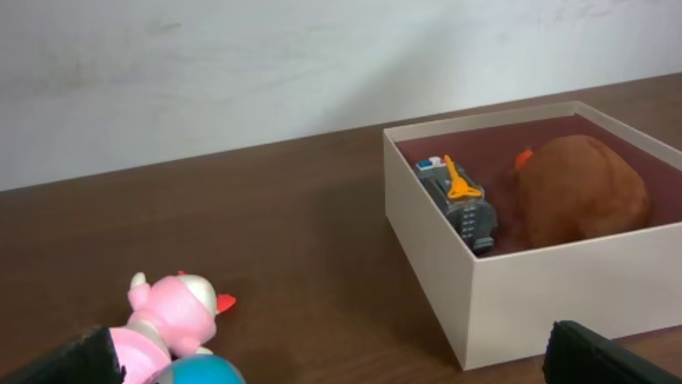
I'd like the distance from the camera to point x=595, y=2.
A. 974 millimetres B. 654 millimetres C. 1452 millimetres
B. 654 millimetres
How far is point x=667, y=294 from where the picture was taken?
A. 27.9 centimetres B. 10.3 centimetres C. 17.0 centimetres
A. 27.9 centimetres
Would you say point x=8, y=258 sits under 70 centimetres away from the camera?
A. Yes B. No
A. Yes
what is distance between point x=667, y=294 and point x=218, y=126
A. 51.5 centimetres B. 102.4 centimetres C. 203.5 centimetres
A. 51.5 centimetres
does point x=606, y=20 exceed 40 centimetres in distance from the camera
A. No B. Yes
B. Yes
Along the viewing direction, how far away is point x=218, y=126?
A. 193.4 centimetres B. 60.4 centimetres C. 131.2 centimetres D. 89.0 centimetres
B. 60.4 centimetres
